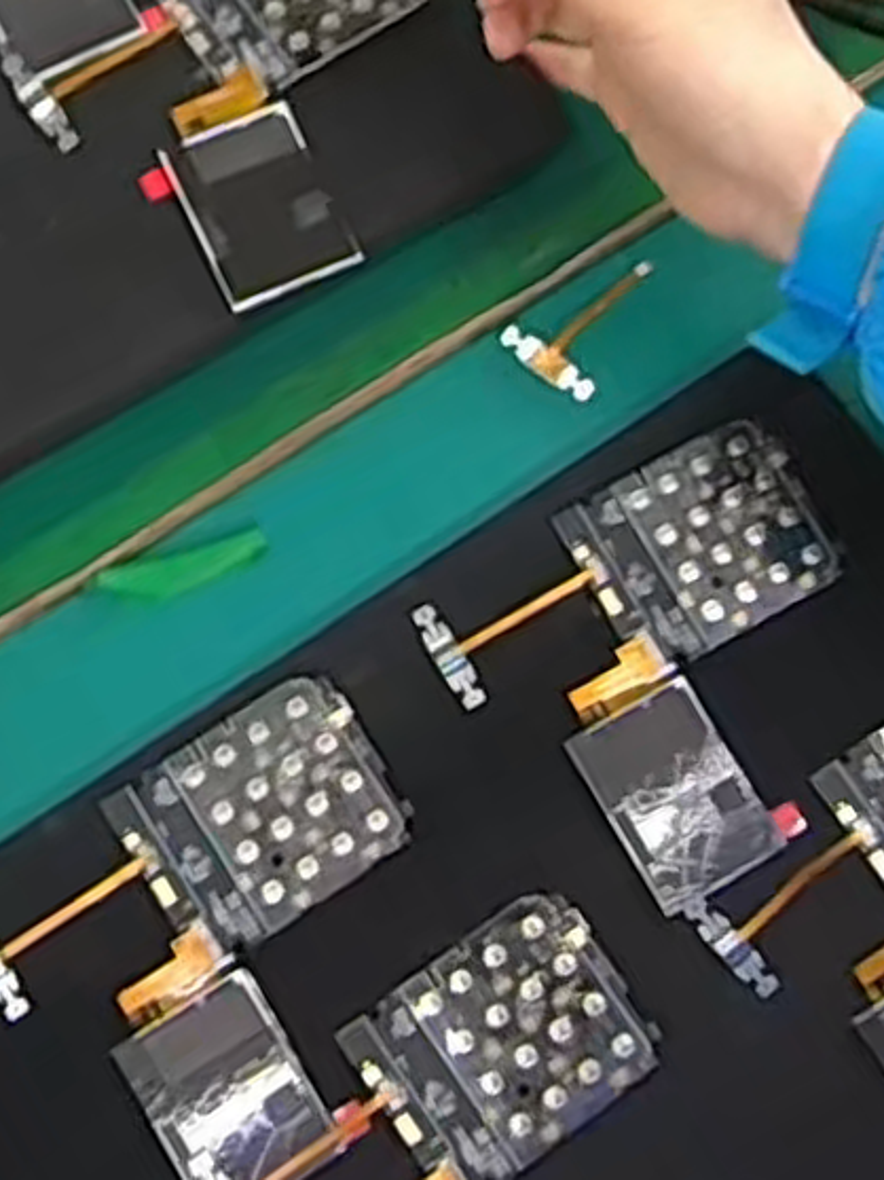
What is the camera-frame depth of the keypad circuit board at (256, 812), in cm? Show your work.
Edge pixels: (129, 851), (353, 706)
Real size parallel to the image plane ≈ 8.1 cm
Size in pixels = √((353 - 129)² + (851 - 706)²) = 267 px
Focal length ≈ 1400 px
Distance from the camera = focal length × real size / size in pixels = 1400 × 8.1 / 267 = 42.5 cm
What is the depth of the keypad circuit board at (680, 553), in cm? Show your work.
Edge pixels: (599, 601), (803, 486)
Real size parallel to the image plane ≈ 7.5 cm
Size in pixels = √((803 - 599)² + (601 - 486)²) = 234 px
Distance from the camera = focal length × real size / size in pixels = 1400 × 7.5 / 234 = 44.9 cm
